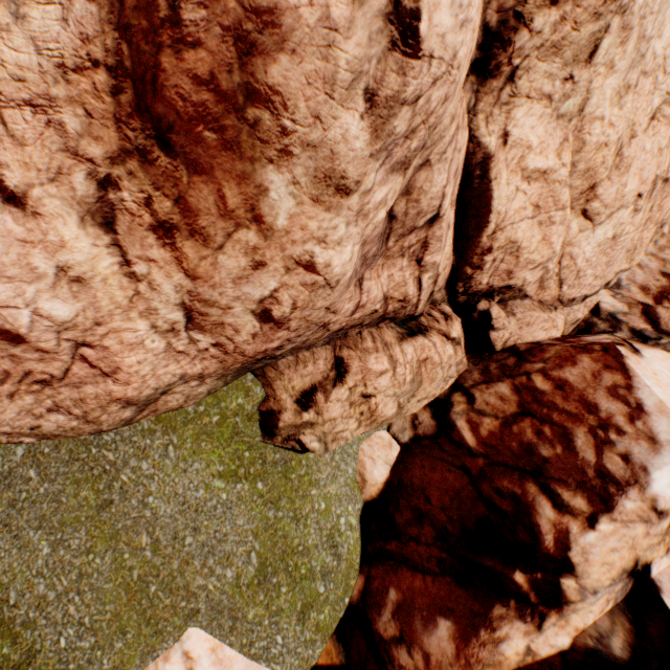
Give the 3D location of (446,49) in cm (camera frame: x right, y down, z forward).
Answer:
(71, -182, 214)

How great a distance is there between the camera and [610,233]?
5254 mm

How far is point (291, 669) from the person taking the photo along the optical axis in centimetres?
400

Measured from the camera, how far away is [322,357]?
420cm

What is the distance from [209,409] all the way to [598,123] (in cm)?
594

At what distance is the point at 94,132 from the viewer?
230 centimetres

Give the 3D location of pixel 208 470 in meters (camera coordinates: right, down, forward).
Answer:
(-1.50, 1.61, 3.99)

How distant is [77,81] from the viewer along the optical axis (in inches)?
85.5

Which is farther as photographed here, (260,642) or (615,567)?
(260,642)

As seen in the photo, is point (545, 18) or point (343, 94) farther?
point (545, 18)

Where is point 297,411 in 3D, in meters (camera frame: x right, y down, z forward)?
(-0.45, 0.94, 4.07)

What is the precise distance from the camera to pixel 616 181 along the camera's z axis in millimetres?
4707

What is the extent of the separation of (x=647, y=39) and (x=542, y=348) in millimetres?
3785

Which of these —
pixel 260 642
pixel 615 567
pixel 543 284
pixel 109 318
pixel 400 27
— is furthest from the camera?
pixel 543 284

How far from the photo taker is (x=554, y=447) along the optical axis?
403cm

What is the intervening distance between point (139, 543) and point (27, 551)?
119 centimetres

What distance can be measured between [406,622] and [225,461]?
9.48 ft

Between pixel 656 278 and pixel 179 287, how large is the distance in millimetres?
7747

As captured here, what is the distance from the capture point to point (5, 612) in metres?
3.63

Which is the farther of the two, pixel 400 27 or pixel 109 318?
pixel 109 318

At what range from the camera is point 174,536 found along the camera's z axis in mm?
3855

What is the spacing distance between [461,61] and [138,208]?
254cm

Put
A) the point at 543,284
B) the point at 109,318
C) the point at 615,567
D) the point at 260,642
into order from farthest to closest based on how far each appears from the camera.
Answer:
the point at 543,284, the point at 260,642, the point at 615,567, the point at 109,318
